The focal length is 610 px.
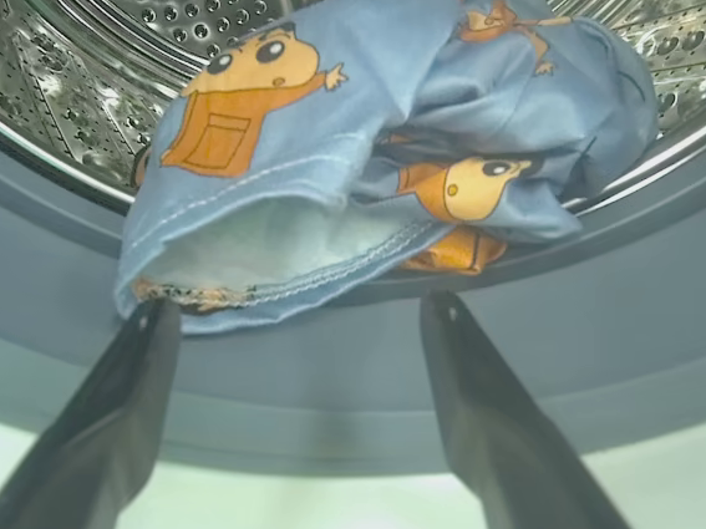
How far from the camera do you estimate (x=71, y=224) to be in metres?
0.171

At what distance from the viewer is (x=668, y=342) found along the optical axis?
137 mm

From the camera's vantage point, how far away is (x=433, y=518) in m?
0.167

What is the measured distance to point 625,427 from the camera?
13.1 centimetres

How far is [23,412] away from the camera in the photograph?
0.448ft

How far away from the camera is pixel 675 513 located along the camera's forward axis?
160 mm

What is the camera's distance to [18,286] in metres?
0.145
